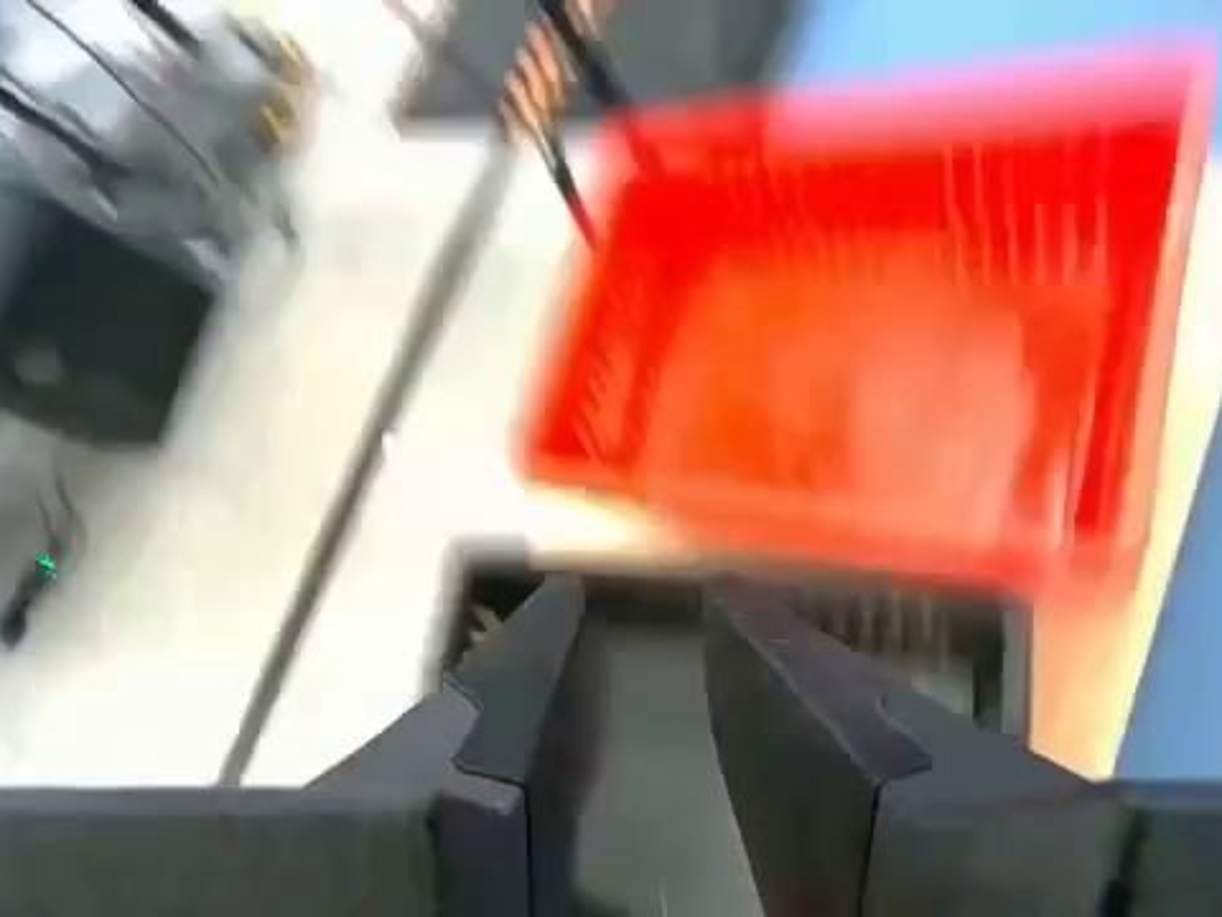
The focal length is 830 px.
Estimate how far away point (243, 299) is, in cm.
207.4
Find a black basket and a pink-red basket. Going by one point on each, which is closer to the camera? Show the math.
Black basket: at (897, 622), depth ≈ 17.9 cm
Pink-red basket: at (874, 332), depth ≈ 25.0 cm
Compare the depths: 17.9 < 25.0
Closer to the camera: black basket
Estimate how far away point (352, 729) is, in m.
1.454
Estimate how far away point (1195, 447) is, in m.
0.212
